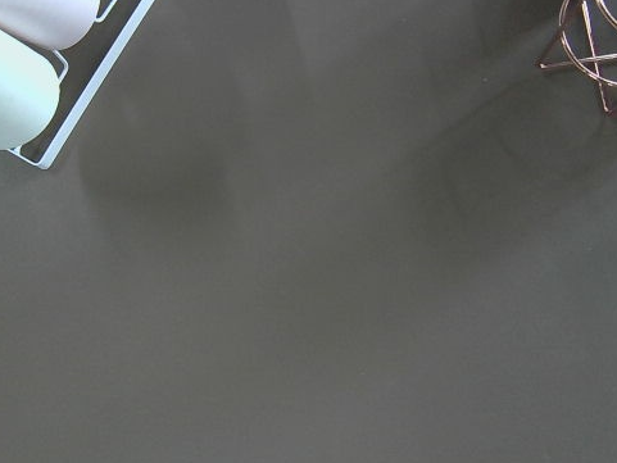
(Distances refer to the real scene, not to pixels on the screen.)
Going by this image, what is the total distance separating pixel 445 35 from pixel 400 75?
0.153ft

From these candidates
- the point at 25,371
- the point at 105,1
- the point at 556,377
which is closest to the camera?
the point at 556,377

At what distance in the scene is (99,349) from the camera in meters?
0.45

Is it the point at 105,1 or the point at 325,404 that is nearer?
the point at 325,404

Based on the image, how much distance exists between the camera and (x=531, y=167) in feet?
1.45

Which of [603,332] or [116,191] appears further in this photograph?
[116,191]

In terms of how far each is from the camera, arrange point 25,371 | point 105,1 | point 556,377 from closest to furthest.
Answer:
1. point 556,377
2. point 25,371
3. point 105,1

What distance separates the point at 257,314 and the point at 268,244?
53mm

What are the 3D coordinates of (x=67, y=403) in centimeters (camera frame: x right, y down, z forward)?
(-18.2, 13.0, 44.6)

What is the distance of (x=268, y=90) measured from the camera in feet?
1.54

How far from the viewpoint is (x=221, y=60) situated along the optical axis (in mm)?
477

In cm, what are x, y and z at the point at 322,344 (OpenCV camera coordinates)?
(1.0, 8.2, 43.6)

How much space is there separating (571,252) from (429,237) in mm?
98

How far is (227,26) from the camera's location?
1.581 feet

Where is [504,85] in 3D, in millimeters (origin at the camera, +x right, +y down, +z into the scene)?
(147, -110, 454)

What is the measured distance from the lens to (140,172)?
0.47m

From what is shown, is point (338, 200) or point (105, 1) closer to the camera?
point (338, 200)

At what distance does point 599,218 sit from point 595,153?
0.05 meters

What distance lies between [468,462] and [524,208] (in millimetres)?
181

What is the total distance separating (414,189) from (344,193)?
5.2 cm

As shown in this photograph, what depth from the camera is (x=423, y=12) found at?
1.538ft

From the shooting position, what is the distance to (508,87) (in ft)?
1.49

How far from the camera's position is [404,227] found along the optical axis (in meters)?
0.44
